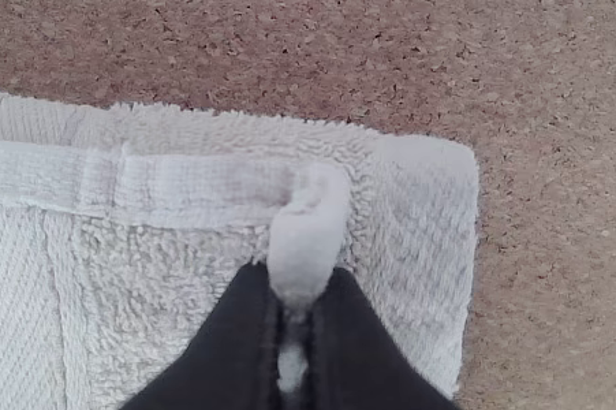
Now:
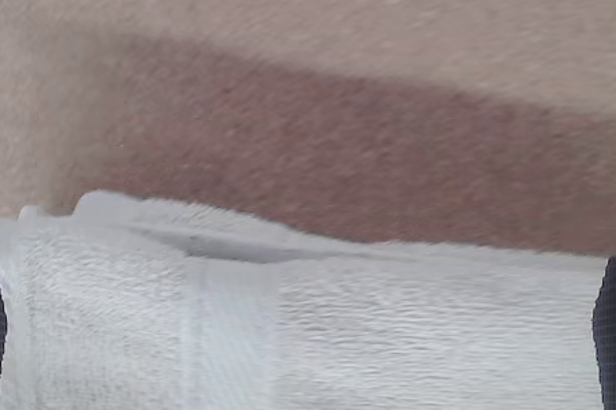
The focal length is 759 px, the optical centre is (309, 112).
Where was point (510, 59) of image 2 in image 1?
out of view
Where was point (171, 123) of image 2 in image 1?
out of view
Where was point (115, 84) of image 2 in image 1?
out of view
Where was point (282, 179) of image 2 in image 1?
out of view
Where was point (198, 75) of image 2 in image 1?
out of view
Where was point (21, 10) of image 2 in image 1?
out of view
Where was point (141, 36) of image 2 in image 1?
out of view
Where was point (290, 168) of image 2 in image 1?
out of view
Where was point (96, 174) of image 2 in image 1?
out of view
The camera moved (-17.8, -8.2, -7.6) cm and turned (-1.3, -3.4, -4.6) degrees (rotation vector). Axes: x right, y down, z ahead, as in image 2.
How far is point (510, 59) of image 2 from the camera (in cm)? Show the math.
In image 1: out of view, so can't triangulate
Depth: about 22.8 cm
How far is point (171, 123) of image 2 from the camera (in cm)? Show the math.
In image 1: out of view, so can't triangulate
Depth: about 23.1 cm
